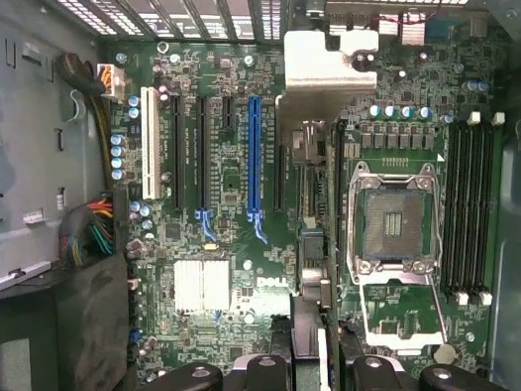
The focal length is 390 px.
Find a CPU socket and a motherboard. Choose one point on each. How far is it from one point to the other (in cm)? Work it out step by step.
CPU socket: at (394, 220), depth ~ 32.6 cm
Motherboard: at (227, 266), depth ~ 32.2 cm
Offset in the image plane ~ 14.4 cm
Depth offset = 32.6 - 32.2 = 0.4 cm
Straight-line distance = sqrt(offset in the image plane**2 + depth offset**2) = sqrt(14.4**2 + 0.4**2) = 14.4 cm
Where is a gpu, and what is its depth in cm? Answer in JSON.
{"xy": [310, 360], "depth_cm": 12.2}
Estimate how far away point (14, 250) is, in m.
0.21
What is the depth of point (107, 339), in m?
0.27
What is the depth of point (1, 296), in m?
0.19
